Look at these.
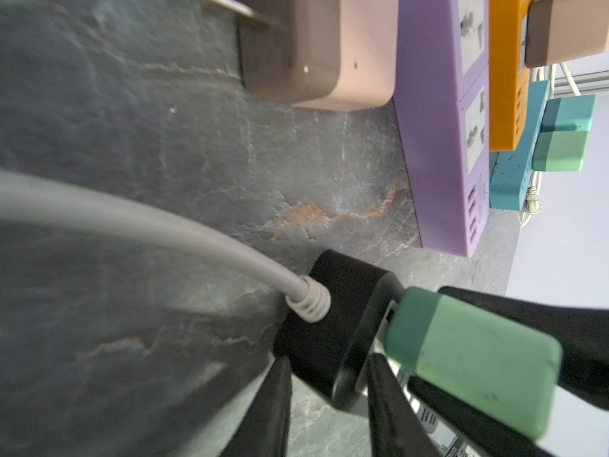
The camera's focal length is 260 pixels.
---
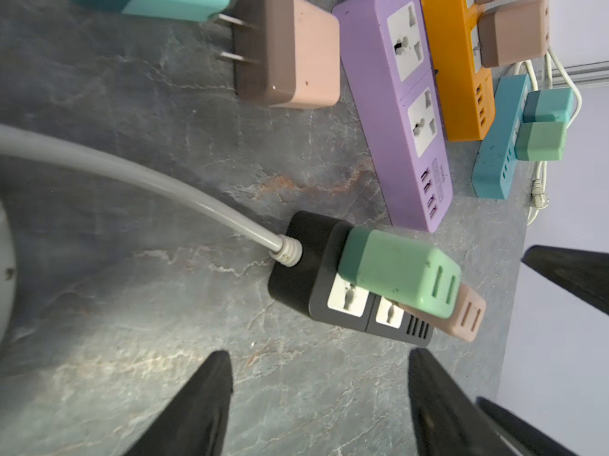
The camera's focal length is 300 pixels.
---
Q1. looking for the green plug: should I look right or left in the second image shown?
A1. Right.

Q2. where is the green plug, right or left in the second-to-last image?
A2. Right.

